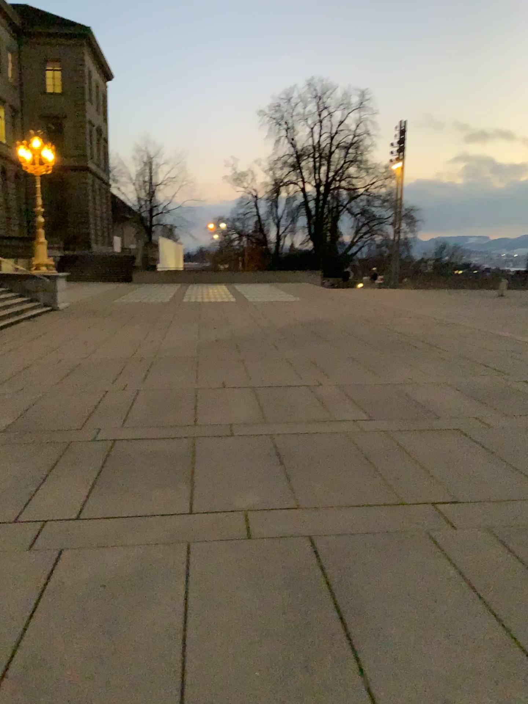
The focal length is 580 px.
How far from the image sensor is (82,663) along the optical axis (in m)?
2.46

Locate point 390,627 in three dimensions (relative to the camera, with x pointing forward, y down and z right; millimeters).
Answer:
(2707, 1309, 591)

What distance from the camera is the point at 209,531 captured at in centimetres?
368

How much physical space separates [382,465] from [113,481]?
2163 millimetres

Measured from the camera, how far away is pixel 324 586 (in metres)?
3.06

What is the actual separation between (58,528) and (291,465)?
6.34 ft

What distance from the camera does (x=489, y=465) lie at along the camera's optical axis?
4789 mm

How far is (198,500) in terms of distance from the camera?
415 cm

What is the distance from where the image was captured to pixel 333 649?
2.55 metres

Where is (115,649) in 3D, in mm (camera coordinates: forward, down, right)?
(2549, 1328, -642)

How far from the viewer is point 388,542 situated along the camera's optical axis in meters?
3.51

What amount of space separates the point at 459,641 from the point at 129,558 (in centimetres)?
179

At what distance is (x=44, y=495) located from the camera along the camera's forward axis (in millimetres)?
4211

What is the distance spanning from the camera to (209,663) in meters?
2.44

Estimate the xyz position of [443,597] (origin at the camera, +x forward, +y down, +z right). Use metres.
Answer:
(2.95, 1.27, 0.91)
